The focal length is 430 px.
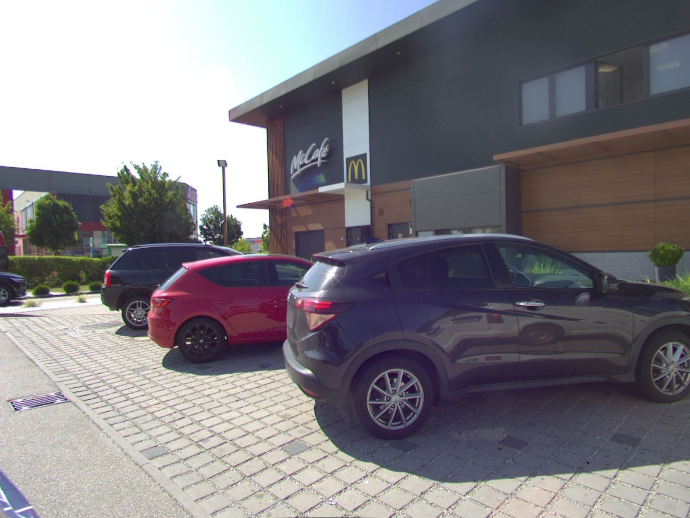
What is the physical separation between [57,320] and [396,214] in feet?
40.8

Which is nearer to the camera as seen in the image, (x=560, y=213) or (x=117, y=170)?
(x=560, y=213)

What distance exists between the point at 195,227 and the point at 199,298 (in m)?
20.7

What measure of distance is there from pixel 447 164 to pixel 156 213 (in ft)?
50.4

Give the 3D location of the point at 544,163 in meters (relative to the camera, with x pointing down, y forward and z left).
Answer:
(-2.91, 13.77, -6.26)

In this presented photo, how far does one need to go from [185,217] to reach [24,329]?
51.4 feet

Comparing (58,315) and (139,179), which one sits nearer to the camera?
(58,315)

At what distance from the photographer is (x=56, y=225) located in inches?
1730

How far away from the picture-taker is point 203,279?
19.6 ft

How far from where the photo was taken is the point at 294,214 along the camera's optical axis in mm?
22948

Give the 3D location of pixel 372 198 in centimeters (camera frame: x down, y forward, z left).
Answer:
(-258, 1890, -121)

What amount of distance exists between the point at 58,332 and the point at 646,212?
14.6 metres

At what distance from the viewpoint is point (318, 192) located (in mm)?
19092

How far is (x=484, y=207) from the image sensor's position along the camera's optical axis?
14080 millimetres

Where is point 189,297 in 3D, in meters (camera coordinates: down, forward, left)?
(0.51, 5.81, 2.13)

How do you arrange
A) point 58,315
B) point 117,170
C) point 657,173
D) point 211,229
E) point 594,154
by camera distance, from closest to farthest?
1. point 58,315
2. point 657,173
3. point 594,154
4. point 117,170
5. point 211,229

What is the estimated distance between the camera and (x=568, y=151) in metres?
12.7

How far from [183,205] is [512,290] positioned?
25077 mm

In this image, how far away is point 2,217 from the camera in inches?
1677

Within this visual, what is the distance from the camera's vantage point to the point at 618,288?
12.1 ft

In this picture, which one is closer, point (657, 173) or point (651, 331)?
point (651, 331)

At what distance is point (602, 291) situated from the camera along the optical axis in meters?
3.75

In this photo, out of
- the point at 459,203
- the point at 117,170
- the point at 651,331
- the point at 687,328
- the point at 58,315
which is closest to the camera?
the point at 651,331
